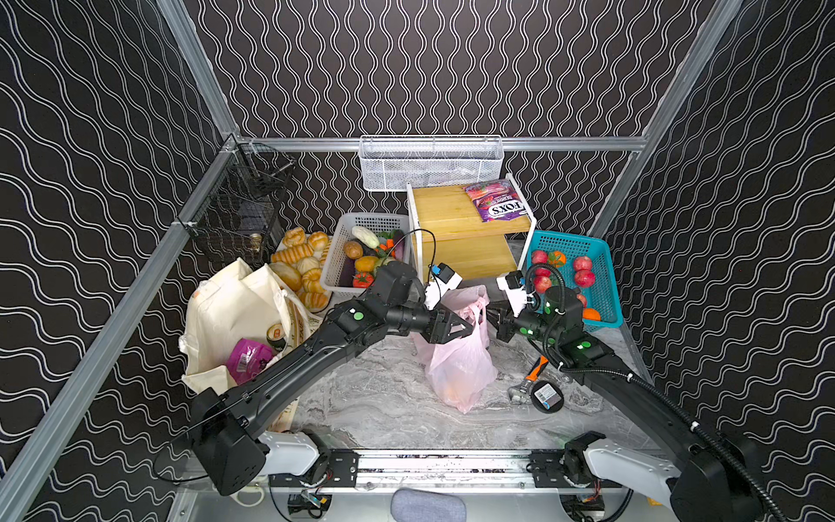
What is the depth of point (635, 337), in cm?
103.3
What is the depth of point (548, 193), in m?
1.108
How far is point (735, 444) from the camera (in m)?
0.415
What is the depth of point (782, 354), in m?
0.587
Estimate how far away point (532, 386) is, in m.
0.873
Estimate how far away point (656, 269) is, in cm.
91.7
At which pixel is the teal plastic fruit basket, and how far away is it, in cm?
(582, 264), 110.2 cm
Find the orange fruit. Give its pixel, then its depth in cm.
(591, 313), 96.4 cm
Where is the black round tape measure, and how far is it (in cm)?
(547, 398), 84.7 cm
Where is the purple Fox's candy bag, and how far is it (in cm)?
(495, 201), 81.8 cm
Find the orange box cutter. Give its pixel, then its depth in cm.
(534, 373), 90.1 cm
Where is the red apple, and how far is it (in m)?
(584, 279), 1.056 m
